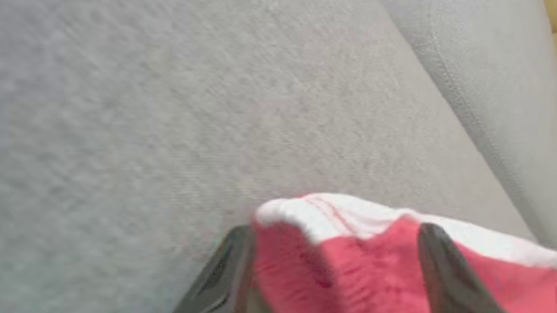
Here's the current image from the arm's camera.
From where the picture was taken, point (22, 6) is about 10 cm away.
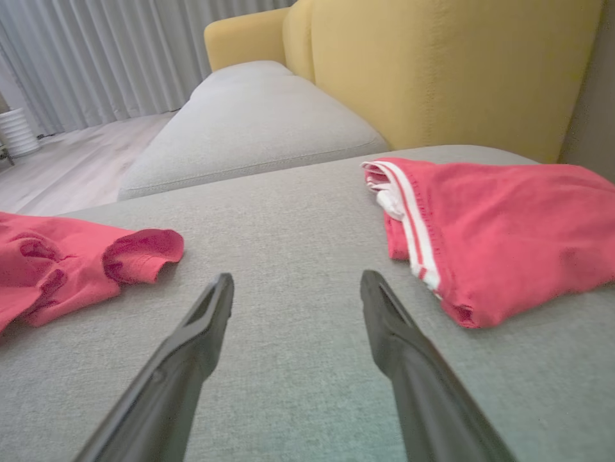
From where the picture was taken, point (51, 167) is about 219 cm away.
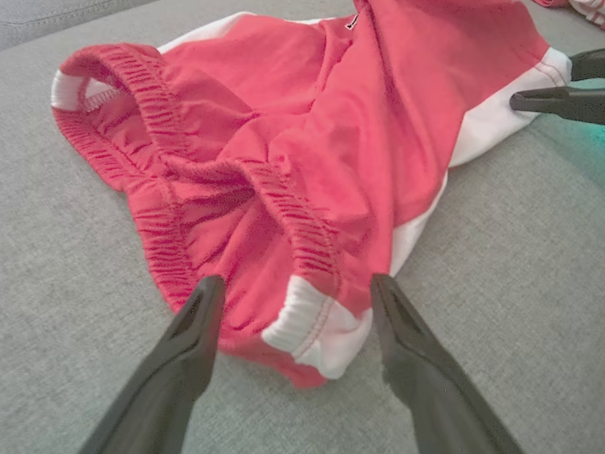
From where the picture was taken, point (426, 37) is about 22 cm away.
